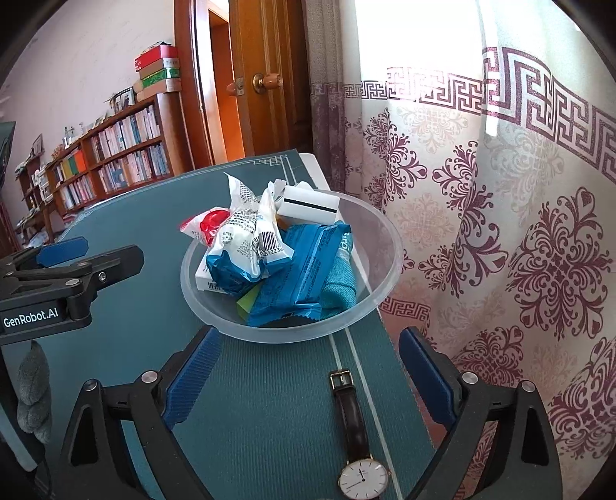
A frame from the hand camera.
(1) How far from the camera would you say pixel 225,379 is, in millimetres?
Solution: 162 mm
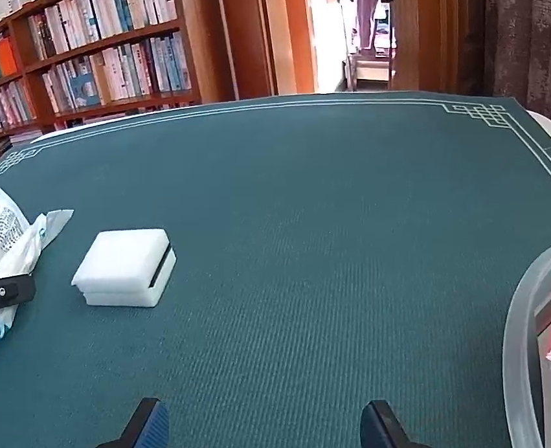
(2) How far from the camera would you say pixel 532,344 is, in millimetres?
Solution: 138 mm
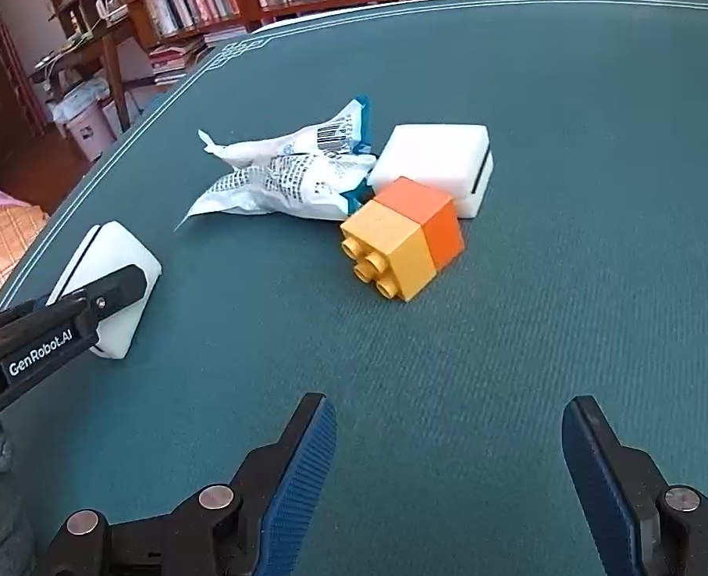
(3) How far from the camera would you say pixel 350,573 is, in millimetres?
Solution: 141 mm
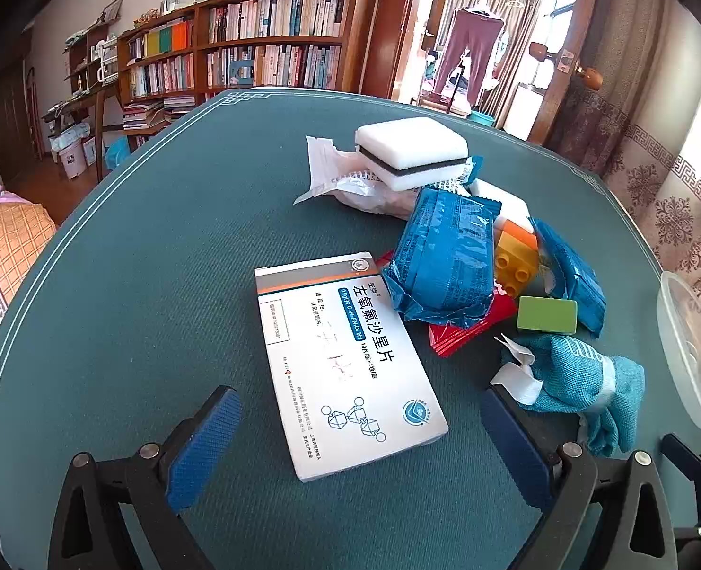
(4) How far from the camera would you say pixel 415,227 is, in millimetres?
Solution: 139 mm
